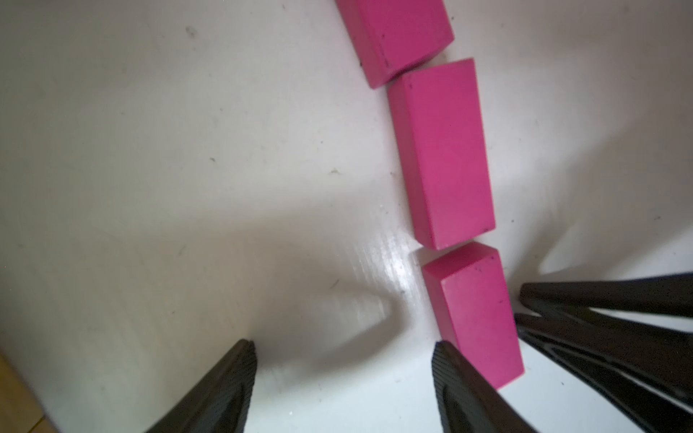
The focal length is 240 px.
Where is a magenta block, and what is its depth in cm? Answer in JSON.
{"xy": [434, 95], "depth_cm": 8.2}
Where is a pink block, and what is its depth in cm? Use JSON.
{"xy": [400, 32], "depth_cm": 7.7}
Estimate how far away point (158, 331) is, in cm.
8.9
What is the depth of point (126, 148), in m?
0.077
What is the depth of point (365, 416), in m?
0.112
